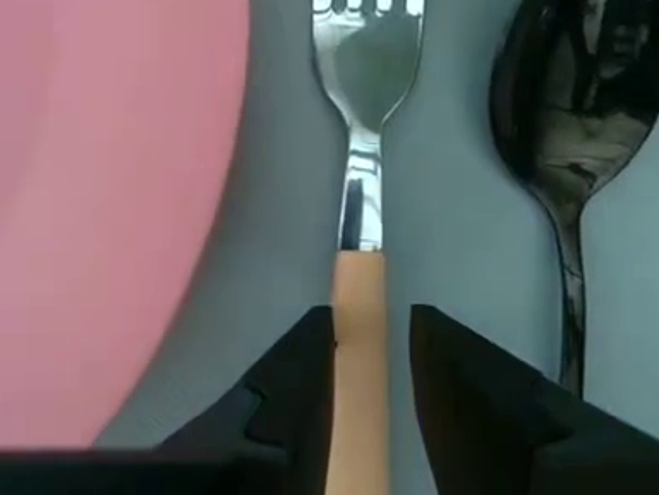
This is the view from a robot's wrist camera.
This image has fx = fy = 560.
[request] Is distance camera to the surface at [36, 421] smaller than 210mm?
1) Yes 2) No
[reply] 1
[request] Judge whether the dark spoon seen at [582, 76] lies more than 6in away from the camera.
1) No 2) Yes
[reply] 1
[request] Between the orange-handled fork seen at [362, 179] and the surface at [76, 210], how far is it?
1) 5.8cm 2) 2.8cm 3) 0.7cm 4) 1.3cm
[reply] 1
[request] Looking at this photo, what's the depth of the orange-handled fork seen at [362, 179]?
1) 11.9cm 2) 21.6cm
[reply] 1
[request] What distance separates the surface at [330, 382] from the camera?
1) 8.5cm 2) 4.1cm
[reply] 1
